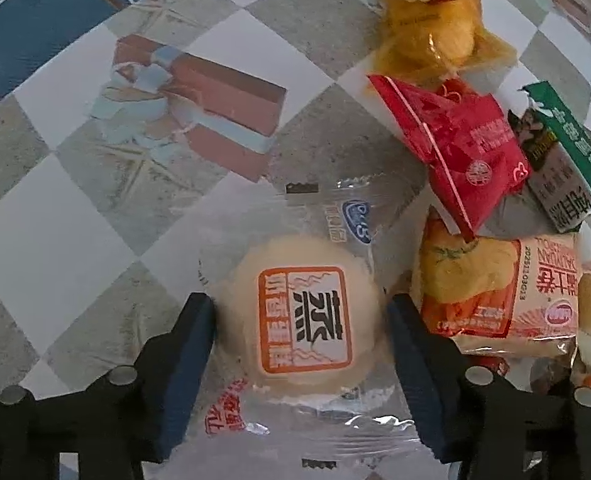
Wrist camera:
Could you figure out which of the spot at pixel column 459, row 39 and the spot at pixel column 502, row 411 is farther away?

The spot at pixel column 459, row 39.

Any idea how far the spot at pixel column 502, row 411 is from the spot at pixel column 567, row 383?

13.5 centimetres.

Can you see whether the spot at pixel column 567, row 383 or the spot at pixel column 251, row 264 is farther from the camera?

The spot at pixel column 567, row 383.

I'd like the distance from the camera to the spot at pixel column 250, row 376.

10.6 centimetres.

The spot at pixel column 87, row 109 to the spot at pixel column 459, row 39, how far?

17.9 centimetres.

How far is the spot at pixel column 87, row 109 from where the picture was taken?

15.4 centimetres.

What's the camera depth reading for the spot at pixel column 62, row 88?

15.4 centimetres.

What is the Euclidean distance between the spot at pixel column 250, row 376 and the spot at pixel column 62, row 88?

15.8 centimetres.

